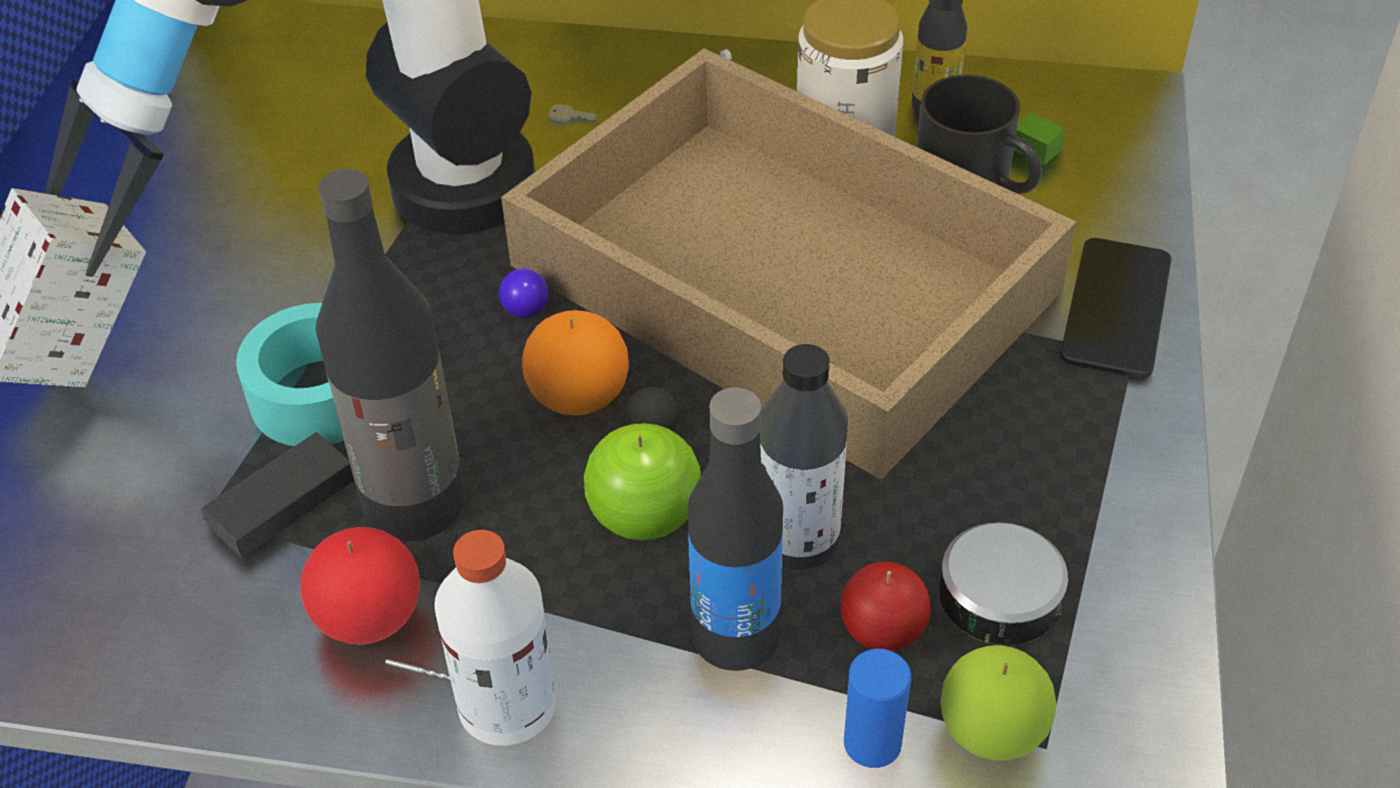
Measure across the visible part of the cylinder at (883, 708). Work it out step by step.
Real size ≈ 3.7 cm
Opposite edges: (846, 705), (906, 711)
Apparent size = sqrt((906 - 846)^2 + (711 - 705)^2) = 60 px
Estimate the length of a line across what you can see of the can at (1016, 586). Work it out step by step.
Real size ≈ 8.3 cm
Opposite edges: (941, 569), (1063, 598)
Apparent size = sqrt((1063 - 941)^2 + (598 - 569)^2) = 125 px
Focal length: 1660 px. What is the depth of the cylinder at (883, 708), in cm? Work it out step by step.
Distance = focal length * real size / apparent size = 1660 * 3.7 / 60 = 102.4 cm
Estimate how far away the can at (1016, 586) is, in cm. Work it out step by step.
Distance = focal length * real size / apparent size = 1660 * 8.3 / 125 = 110.2 cm
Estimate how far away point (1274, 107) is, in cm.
298.1
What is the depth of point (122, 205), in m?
1.195
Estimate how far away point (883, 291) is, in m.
1.364
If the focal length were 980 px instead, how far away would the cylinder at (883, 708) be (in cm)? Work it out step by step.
Distance = focal length * real size / apparent size = 980 * 3.7 / 60 = 60.4 cm
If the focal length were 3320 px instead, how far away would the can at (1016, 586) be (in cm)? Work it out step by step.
Distance = focal length * real size / apparent size = 3320 * 8.3 / 125 = 220.4 cm
